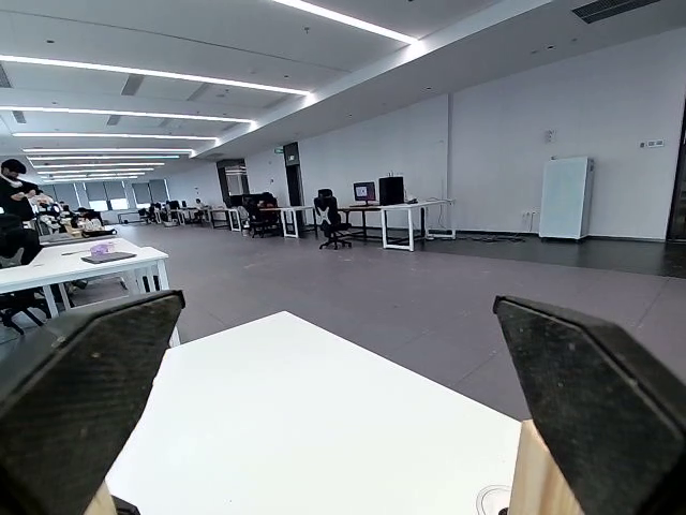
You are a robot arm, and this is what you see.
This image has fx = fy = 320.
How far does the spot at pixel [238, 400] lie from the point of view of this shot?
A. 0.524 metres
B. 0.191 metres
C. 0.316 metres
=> A. 0.524 metres
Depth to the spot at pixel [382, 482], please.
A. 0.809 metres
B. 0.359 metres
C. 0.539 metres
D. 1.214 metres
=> B. 0.359 metres
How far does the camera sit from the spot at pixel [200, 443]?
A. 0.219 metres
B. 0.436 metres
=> B. 0.436 metres
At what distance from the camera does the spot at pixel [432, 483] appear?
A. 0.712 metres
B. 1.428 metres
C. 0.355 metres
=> C. 0.355 metres
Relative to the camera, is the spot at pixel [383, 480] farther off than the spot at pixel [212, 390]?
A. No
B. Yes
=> A. No
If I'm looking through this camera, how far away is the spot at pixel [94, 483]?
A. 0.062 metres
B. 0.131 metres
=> A. 0.062 metres
